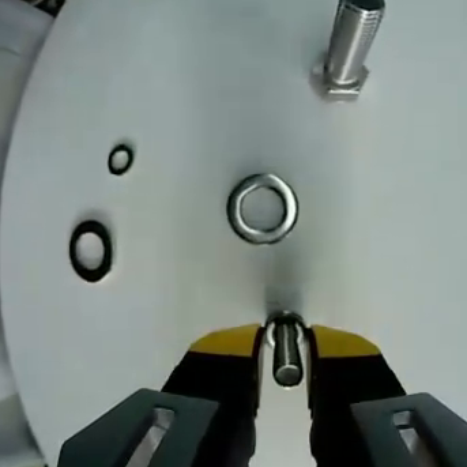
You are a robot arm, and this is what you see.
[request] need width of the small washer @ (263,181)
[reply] 1.4 inches.
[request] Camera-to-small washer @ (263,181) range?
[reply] 5.7 inches.
